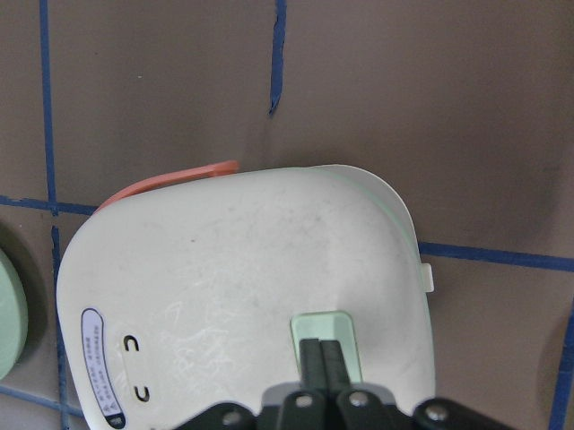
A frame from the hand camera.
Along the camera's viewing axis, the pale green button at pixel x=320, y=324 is 16.8 cm out.
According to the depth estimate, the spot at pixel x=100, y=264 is 19.5 cm from the camera.
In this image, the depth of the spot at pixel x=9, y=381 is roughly 50.1 cm.
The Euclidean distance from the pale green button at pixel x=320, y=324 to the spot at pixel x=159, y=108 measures 29.0 cm.
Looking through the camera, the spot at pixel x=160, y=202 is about 19.1 cm away.
